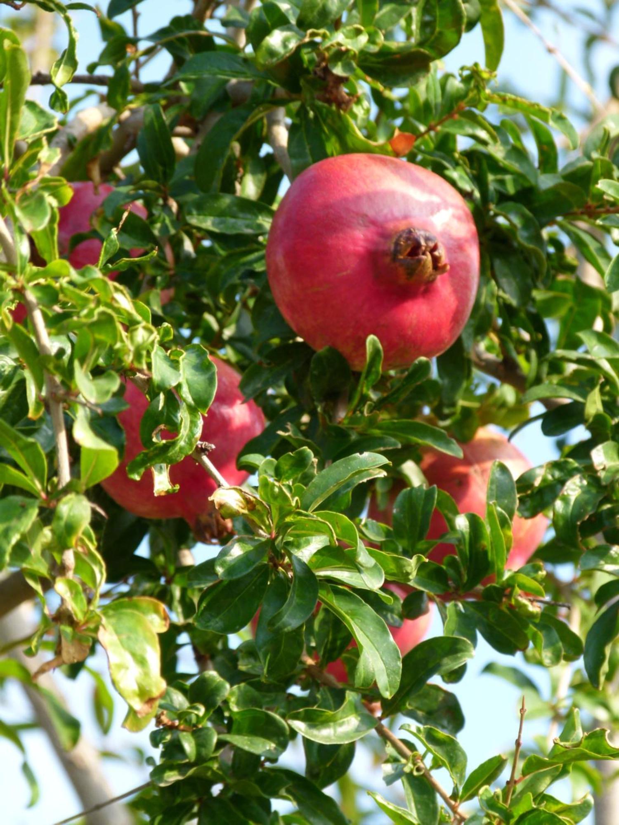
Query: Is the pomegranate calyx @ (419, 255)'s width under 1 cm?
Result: no
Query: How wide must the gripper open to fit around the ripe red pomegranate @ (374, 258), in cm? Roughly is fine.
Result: Maybe 10 cm.
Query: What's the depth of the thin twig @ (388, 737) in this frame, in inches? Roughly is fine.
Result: Looks like 28 in.
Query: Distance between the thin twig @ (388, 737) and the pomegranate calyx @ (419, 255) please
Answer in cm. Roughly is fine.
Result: Best guess: 21 cm.
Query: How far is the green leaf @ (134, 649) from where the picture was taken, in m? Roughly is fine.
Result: Its depth is about 0.56 m.
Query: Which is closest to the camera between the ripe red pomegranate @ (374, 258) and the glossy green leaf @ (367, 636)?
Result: The glossy green leaf is the nearer one.
